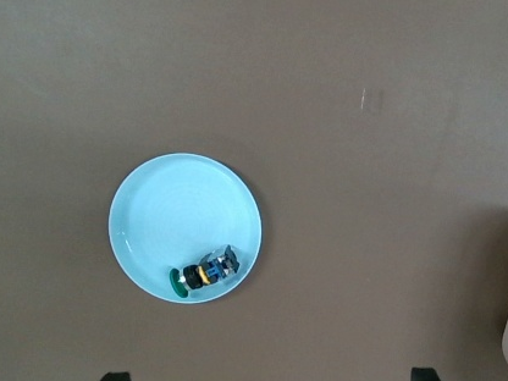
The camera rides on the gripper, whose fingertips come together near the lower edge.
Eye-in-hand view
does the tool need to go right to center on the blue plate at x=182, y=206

No.

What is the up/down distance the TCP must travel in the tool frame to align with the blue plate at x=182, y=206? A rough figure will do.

Jog 2 centimetres up.

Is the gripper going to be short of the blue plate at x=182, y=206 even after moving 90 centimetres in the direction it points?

No.

